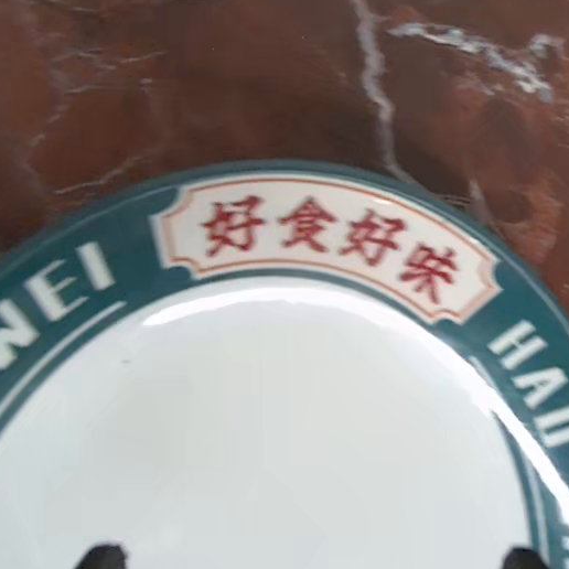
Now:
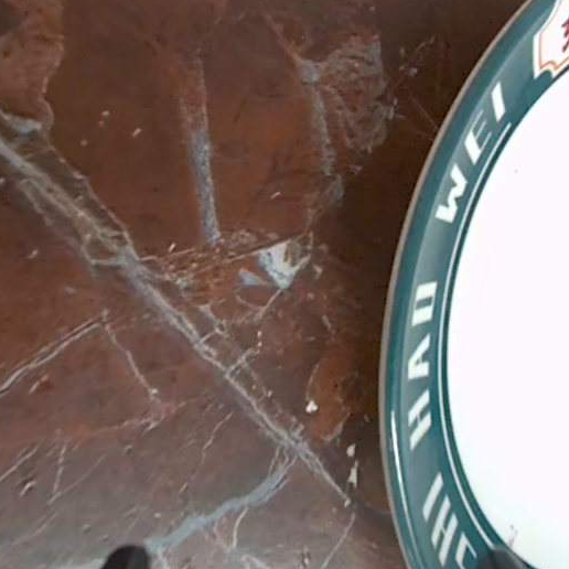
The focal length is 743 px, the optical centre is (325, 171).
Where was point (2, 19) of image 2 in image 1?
[526, 211]
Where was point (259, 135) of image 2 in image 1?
out of view
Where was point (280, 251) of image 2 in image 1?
out of view
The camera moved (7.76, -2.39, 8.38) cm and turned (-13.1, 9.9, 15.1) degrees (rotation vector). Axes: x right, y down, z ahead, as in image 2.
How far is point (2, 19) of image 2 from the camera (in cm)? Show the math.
Match in image 1: (526, 211)
Lens distortion: small, but non-square pixels can throw off triangulation
Depth by eye ~ 14.1 cm
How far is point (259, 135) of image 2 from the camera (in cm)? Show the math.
Match in image 1: out of view, so can't triangulate
Depth by eye ~ 16.7 cm
